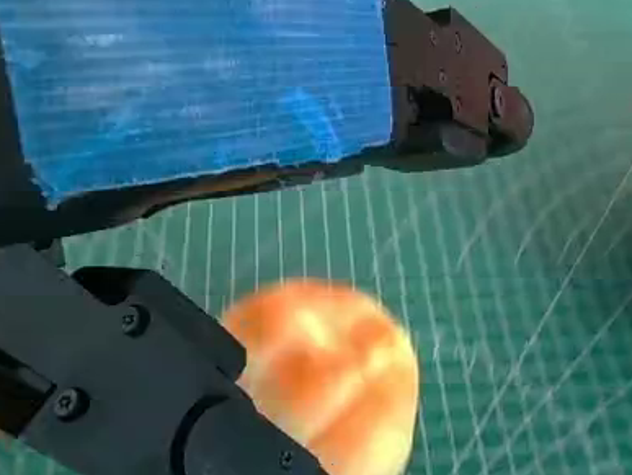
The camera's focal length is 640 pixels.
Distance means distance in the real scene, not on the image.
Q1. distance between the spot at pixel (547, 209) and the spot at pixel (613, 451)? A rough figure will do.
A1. 11 centimeters

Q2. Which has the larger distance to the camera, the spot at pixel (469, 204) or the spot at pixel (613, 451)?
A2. The spot at pixel (469, 204)

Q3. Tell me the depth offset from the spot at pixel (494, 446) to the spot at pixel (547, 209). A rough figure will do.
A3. 6 centimeters

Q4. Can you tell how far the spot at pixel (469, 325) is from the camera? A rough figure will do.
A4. 25 centimeters

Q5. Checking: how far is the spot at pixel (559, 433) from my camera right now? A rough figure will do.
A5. 22 centimeters

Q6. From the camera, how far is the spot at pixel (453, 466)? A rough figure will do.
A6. 22 centimeters

